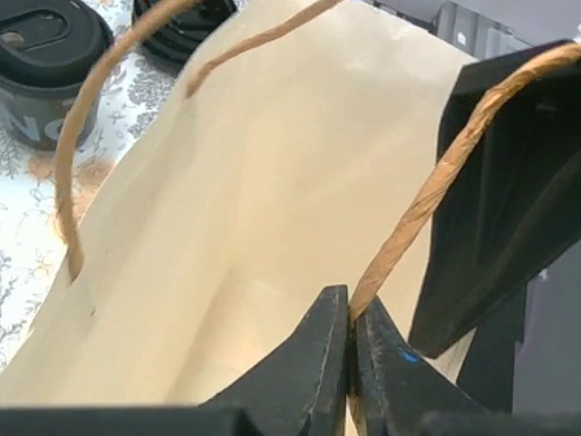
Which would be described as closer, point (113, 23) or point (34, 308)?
point (34, 308)

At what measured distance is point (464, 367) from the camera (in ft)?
1.601

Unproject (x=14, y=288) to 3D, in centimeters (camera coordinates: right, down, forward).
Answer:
(-18.5, 4.8, 43.0)

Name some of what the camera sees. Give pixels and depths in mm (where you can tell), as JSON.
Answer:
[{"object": "loose handle", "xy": [102, 67]}, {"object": "coffee cup", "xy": [34, 40], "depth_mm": 405}]

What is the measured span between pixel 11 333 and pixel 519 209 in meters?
0.364

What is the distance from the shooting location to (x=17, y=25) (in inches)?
16.03

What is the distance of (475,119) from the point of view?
0.503 feet

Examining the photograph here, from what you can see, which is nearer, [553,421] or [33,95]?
[553,421]

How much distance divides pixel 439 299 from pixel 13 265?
353 millimetres

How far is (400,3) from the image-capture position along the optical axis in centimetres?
71.9

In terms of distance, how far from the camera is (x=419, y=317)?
0.586 ft

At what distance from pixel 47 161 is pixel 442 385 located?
45.3 centimetres

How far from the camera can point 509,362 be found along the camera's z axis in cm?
50.2

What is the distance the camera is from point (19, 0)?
412 millimetres

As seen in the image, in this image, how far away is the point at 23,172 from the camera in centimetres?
47.3

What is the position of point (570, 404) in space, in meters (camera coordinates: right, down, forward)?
(0.244, 0.162, 0.499)

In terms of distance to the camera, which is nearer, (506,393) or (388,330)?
(388,330)

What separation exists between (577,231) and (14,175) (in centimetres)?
43.0
